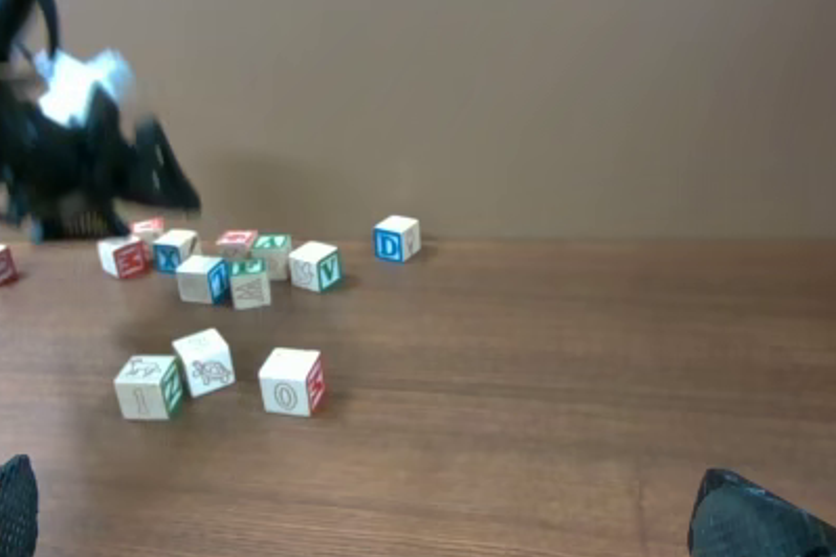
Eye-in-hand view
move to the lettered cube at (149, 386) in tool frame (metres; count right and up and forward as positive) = (-0.13, -0.17, 0.27)
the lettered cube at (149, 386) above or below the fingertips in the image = above
